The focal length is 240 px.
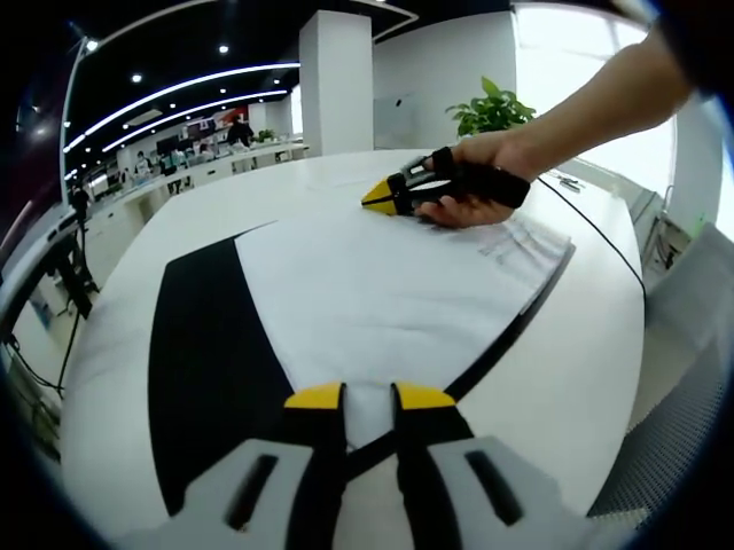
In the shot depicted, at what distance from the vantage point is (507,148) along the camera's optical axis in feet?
0.59

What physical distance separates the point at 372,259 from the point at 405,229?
6.9cm

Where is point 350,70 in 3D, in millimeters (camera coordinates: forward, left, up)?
(2122, 232, 2461)

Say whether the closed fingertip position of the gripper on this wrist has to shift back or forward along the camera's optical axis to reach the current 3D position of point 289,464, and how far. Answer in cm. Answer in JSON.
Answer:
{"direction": "back", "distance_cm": 6.7}

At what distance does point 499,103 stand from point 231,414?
107.6cm

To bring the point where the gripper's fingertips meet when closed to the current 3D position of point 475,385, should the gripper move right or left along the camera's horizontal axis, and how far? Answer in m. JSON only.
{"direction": "right", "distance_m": 0.058}

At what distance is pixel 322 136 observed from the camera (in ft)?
8.03

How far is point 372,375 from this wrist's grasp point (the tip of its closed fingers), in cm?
1.3

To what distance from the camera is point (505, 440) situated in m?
0.09

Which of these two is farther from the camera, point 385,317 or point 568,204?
point 568,204

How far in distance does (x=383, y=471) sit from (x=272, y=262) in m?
0.21

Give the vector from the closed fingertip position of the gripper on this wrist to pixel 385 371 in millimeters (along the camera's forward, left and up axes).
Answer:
(14, -6, 4)

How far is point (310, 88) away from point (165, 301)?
3.12 meters

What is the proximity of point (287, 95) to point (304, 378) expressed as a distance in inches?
300.53

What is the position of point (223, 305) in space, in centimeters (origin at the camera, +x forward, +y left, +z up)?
(18.2, 12.8, -2.7)

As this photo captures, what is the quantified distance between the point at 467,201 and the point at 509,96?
35.04 inches

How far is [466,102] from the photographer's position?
83.33 inches

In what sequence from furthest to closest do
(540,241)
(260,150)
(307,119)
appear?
(307,119) > (260,150) > (540,241)

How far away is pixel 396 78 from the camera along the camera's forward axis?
2654mm

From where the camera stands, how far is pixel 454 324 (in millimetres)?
154

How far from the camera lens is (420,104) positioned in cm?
258.2

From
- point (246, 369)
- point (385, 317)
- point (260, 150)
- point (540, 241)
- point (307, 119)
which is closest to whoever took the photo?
point (246, 369)

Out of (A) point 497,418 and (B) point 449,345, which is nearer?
(A) point 497,418

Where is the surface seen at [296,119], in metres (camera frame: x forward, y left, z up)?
(5.472, 2.029, 4.306)

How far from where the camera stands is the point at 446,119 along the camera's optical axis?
7.933 ft

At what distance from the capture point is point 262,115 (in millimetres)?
5163

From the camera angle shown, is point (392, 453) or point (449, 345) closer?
point (392, 453)
